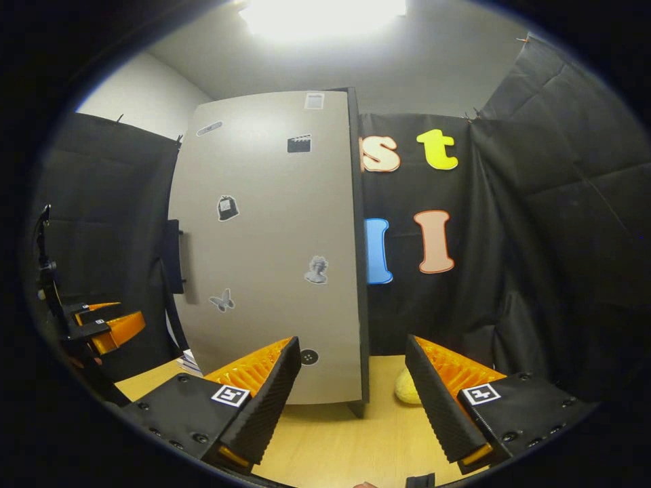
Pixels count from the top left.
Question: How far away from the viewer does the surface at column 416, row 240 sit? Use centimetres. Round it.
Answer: 86

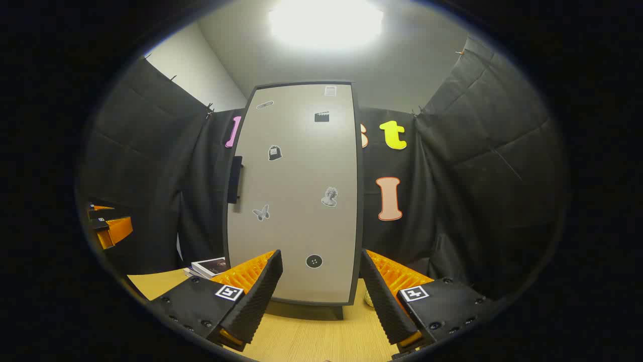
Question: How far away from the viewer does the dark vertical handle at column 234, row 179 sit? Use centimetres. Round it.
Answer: 38

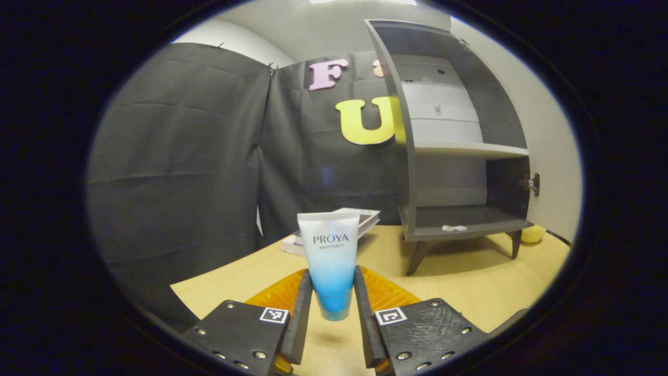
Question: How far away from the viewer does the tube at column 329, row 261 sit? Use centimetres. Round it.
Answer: 12

